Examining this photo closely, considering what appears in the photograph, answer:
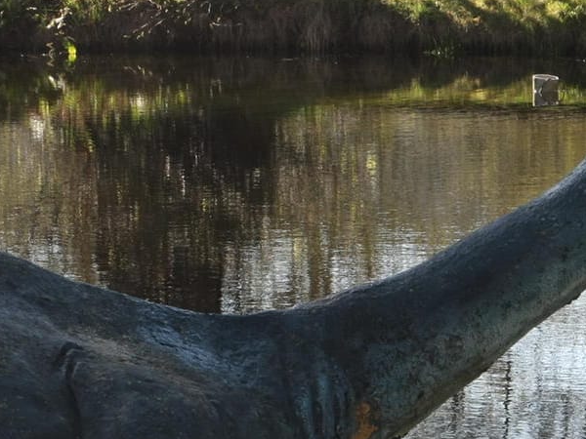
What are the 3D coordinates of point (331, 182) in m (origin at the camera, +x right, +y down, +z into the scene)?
(0.30, -0.28, 15.08)

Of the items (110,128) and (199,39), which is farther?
(199,39)

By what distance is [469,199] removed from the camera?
1370 centimetres

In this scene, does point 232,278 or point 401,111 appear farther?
point 401,111

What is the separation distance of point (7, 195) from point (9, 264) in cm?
755

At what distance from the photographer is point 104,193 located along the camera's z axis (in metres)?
14.6

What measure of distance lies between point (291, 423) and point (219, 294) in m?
3.41

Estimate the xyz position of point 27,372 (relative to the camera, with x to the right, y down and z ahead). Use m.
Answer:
(-0.87, 0.50, 6.38)

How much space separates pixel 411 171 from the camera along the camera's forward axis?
50.9 feet

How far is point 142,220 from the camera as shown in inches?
522

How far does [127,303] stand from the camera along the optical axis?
714 cm

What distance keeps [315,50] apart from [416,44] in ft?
4.76

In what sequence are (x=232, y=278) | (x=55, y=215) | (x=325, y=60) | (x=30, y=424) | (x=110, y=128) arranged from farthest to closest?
(x=325, y=60), (x=110, y=128), (x=55, y=215), (x=232, y=278), (x=30, y=424)

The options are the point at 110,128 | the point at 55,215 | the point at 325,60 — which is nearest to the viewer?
the point at 55,215

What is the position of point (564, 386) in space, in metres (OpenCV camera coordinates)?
(1.16, 0.72, 8.30)

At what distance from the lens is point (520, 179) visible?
1466 cm

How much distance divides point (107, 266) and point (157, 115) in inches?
356

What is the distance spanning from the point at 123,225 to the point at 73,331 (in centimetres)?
623

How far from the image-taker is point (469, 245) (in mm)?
7226

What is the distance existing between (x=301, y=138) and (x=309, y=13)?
9516mm

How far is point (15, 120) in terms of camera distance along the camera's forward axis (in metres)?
19.8

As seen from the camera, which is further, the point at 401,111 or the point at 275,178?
the point at 401,111

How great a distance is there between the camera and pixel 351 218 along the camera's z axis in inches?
517
